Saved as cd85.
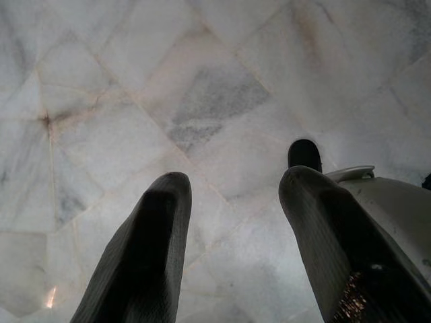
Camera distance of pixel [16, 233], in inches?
~32.4 inches

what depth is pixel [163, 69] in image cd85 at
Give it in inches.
~27.8 inches

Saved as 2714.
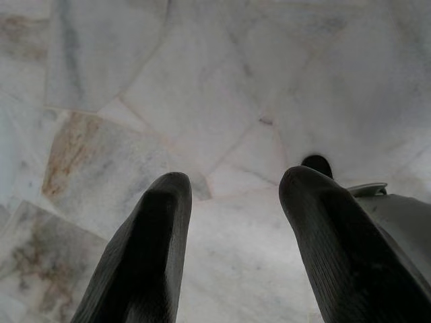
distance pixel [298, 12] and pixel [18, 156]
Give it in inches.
~35.8 inches

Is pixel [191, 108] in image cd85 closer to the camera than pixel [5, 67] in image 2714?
yes

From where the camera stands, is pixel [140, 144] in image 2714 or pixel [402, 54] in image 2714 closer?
pixel [402, 54] in image 2714

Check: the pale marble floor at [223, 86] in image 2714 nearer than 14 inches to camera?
no

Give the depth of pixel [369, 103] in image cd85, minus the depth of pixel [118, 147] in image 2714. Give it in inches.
-5.2 inches

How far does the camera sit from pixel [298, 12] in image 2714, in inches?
~25.2 inches

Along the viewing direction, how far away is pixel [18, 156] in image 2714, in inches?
~33.8 inches

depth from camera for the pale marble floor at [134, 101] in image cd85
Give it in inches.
~28.5 inches

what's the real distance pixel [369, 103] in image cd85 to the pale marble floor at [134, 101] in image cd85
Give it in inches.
~22.8 inches

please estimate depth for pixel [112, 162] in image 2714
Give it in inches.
~30.5 inches

